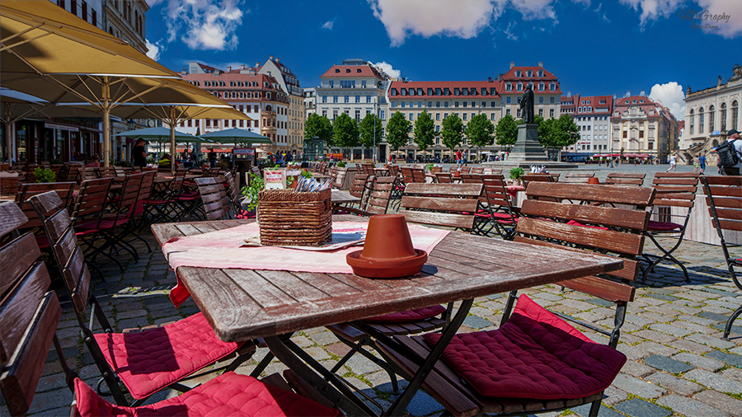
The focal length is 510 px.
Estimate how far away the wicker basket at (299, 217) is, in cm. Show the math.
Edges: (257, 217), (331, 217)
Physical span ~ 30.5 cm
Apparent span = 331 - 257 = 74 px
Distance = focal length * physical span / apparent span = 510 * 30.5 / 74 = 210.2 cm
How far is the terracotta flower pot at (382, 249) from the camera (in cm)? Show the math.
Edges: (346, 256), (427, 256)
Physical span ~ 25.7 cm
Apparent span = 427 - 346 = 81 px
Distance = focal length * physical span / apparent span = 510 * 25.7 / 81 = 161.8 cm
